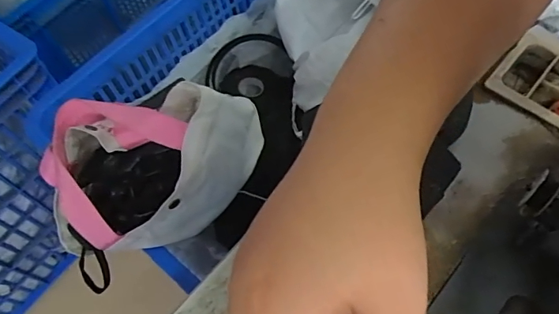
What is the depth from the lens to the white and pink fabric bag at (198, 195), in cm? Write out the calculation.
Edge pixels: (39, 167), (253, 167)
Physical size across the view: about 22.3 cm
Size in pixels = 253 - 39 = 214 px
Focal length: about 450 px
Depth = focal length * physical size / size in pixels = 450 * 22.3 / 214 = 46.9 cm
